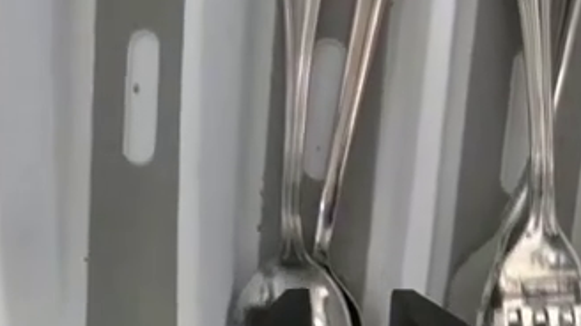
> Scrolling through this picture from its lower end, which of the spoon @ (289, 271) or the slim silver utensil handle @ (353, 71) do you come across first?
the spoon
> After a 180-degree roll of the camera about its lens axis, is the fork @ (537, 296) pictured to the left or right of the slim silver utensil handle @ (353, 71)?
left
> Does moving the fork @ (537, 296) a short way to the left in the image take it farther from the spoon @ (289, 271)?
no
